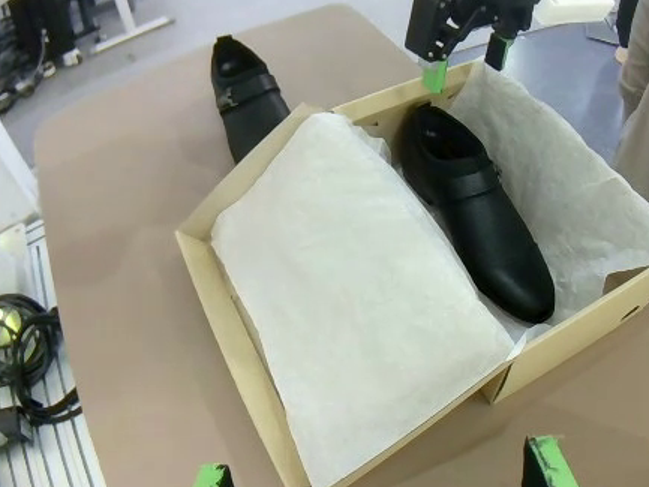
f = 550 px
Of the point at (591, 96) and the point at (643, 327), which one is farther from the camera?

the point at (591, 96)

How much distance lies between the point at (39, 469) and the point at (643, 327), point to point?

27.9 inches

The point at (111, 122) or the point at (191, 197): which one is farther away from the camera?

the point at (111, 122)

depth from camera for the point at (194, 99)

33.3 inches

